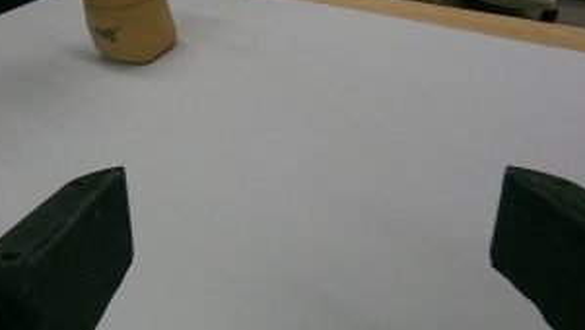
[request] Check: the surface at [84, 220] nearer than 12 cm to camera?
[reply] Yes.
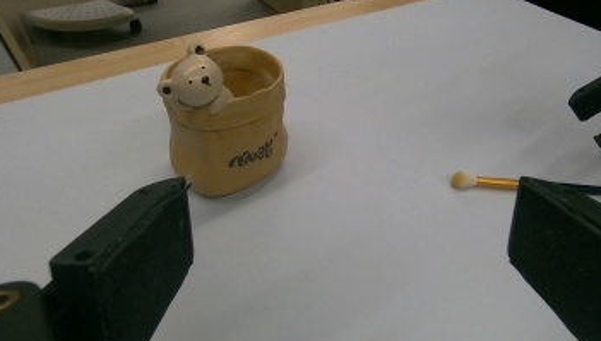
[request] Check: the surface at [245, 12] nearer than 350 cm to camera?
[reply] Yes.
